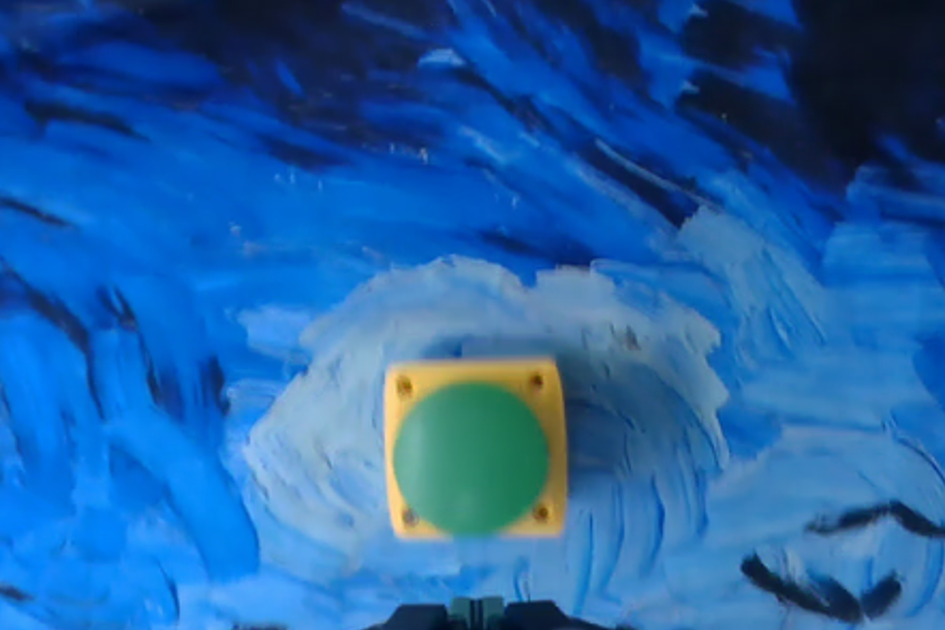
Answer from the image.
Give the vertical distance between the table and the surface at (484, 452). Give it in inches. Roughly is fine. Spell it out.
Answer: three inches
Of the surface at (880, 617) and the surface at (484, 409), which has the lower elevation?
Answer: the surface at (880, 617)
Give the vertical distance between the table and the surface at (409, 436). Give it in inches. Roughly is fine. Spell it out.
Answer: three inches
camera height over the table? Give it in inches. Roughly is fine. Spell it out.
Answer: seventeen inches
